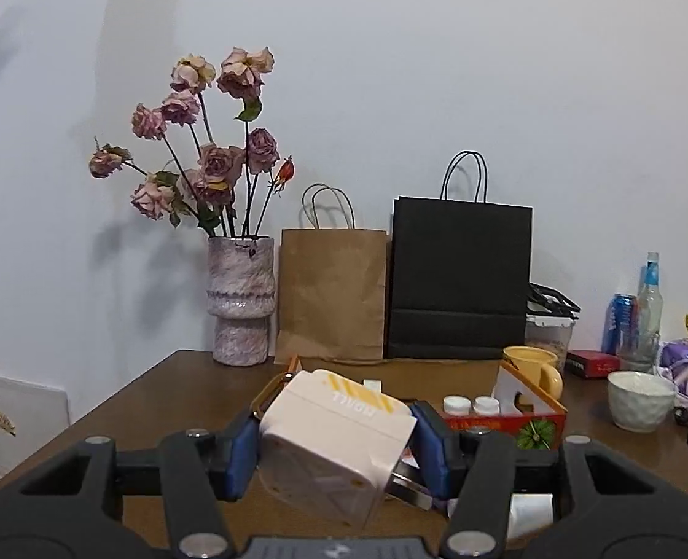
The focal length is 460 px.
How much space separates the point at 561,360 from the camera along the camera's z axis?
2.696 feet

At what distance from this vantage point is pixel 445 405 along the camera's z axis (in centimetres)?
65.5

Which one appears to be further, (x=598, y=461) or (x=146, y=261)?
(x=146, y=261)

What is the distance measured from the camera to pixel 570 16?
838 millimetres

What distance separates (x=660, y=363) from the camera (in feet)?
2.35

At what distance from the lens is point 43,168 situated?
36.74 inches

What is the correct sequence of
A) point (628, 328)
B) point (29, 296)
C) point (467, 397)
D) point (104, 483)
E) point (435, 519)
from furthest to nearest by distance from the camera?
1. point (29, 296)
2. point (628, 328)
3. point (467, 397)
4. point (435, 519)
5. point (104, 483)

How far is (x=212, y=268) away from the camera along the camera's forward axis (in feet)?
2.71

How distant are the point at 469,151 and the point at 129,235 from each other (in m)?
0.75

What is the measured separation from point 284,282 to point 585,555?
0.86 m

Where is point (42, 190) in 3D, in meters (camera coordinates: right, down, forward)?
(-0.740, -0.228, 0.939)

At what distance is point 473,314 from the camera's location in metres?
0.81

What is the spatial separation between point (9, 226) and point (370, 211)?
3.006 ft

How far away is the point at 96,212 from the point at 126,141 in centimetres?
17.7

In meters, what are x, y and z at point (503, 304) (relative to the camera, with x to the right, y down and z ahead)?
(0.290, 0.045, 0.801)

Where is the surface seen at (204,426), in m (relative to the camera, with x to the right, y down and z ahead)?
(-0.184, 0.192, 0.563)

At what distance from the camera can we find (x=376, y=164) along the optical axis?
901mm

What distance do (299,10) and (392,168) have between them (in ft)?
1.34

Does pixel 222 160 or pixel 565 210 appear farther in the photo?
pixel 565 210

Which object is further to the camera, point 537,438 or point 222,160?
point 222,160

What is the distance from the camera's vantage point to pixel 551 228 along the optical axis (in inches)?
35.25

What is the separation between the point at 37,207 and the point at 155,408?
27.46 inches

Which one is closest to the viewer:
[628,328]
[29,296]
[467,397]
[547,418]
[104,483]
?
[104,483]
